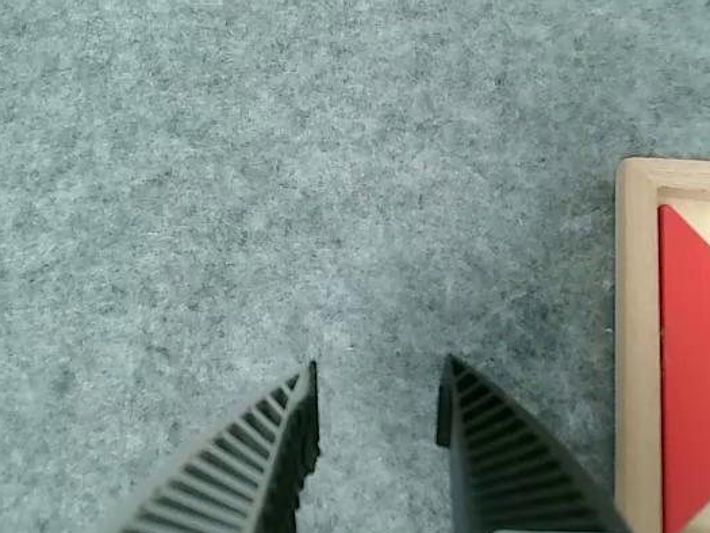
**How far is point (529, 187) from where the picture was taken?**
Somewhere near 6.8 inches.

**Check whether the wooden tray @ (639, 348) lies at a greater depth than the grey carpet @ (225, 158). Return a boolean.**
False

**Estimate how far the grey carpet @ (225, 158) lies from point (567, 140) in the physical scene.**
Just about 4.0 inches.

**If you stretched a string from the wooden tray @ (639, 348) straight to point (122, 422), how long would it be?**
roughly 5.7 inches

